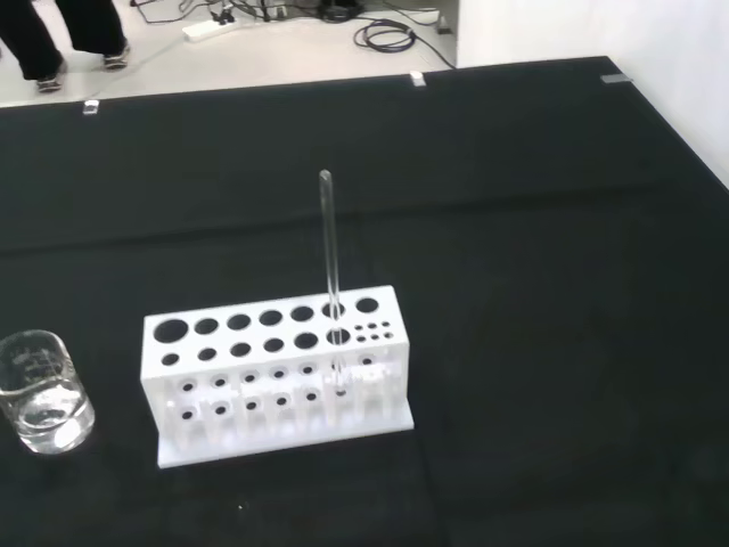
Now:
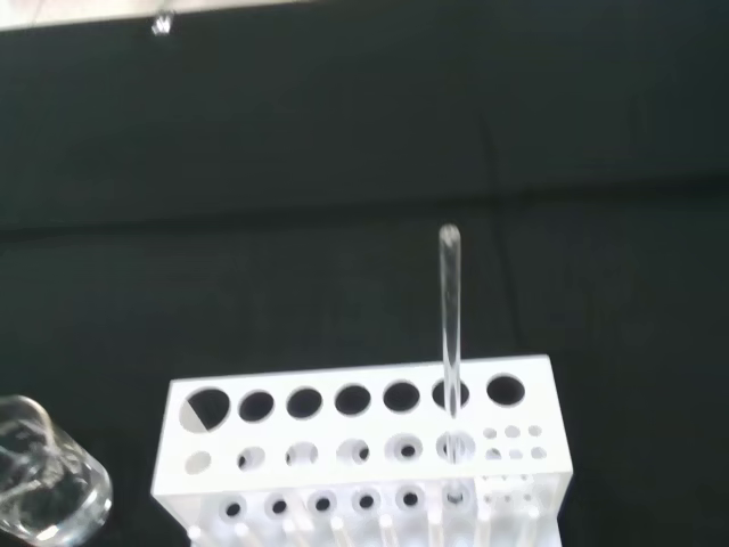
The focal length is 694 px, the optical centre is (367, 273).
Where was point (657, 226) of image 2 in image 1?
[464, 230]
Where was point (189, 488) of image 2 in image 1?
[166, 372]
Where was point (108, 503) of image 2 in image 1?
[92, 421]
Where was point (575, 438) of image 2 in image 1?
[416, 352]
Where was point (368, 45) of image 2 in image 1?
[259, 122]
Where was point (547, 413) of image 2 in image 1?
[392, 314]
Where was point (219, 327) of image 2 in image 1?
[163, 307]
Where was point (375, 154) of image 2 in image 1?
[270, 193]
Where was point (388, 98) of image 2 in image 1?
[277, 157]
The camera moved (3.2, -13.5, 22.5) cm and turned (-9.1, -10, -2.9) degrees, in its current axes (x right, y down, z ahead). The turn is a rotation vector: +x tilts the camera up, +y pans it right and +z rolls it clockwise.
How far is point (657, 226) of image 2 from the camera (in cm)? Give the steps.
Same point in image 1: (464, 230)
Lens distortion: small
Without the rotation = (464, 230) rotated by (9.1, 10, 2.9) degrees = (601, 121)
Parallax in y = 121 - 226 = -105 px
Pixels from centre = 121 - 273 = -152 px
Depth = (focal length * move down - pixels from centre * move ahead) / parallax = (694 * (-13.5) - (-152) * 22.5) / (-105) = (-9369 - (-3420)) / (-105) = -5949 / (-105) = 56.7 cm
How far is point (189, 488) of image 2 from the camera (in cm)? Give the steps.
Same point in image 1: (166, 372)
Lens distortion: small
Without the rotation = (166, 372) rotated by (9.1, 10, 2.9) degrees = (292, 253)
Parallax in y = 253 - 488 = -235 px
Pixels from centre = 253 - 273 = -20 px
Depth = (focal length * move down - pixels from centre * move ahead) / parallax = (694 * (-13.5) - (-20) * 22.5) / (-235) = (-9369 - (-450)) / (-235) = -8919 / (-235) = 38.0 cm
